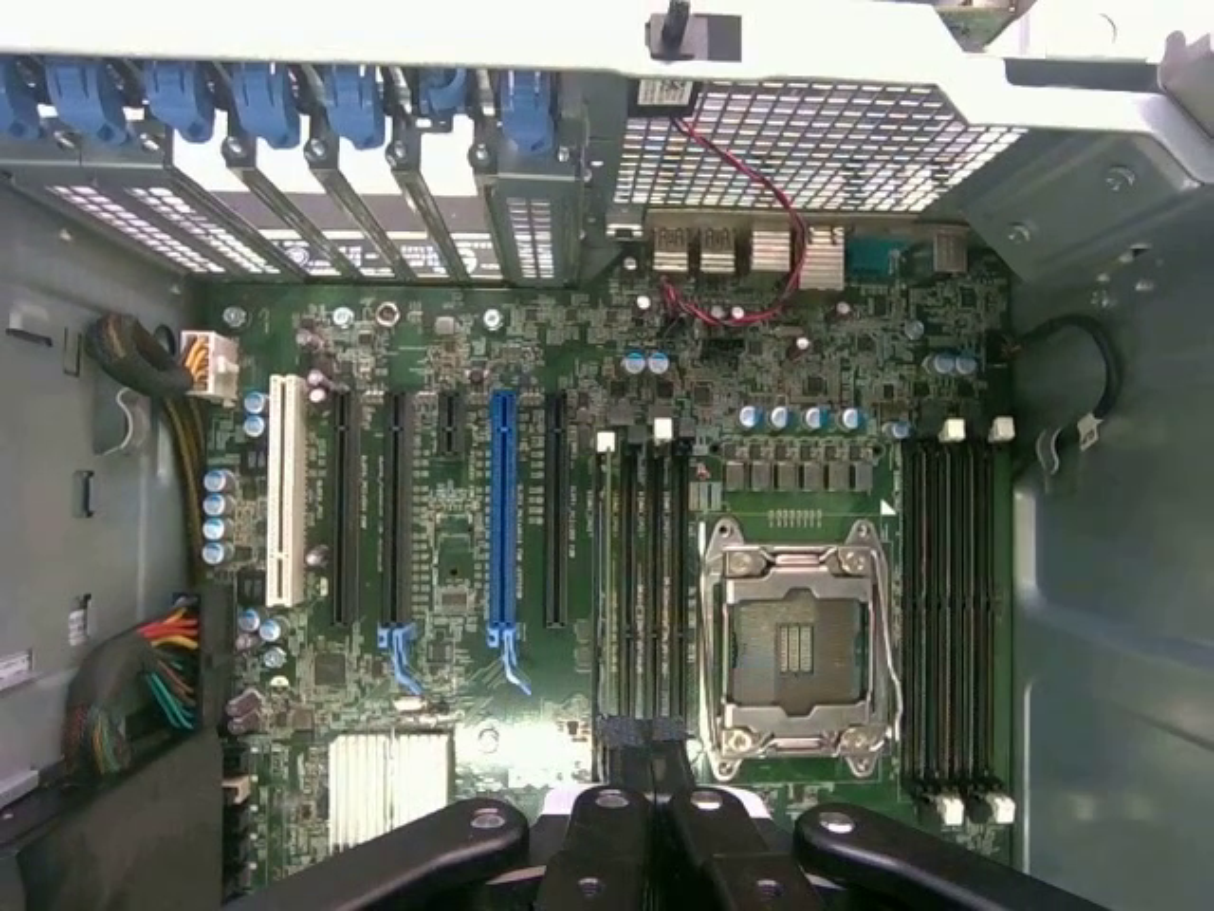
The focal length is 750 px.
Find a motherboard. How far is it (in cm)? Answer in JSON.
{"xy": [516, 517], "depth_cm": 29.3}
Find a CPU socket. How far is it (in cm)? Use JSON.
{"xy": [799, 678], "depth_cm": 29.6}
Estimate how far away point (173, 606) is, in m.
0.26
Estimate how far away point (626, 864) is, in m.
0.09
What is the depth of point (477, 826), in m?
0.10
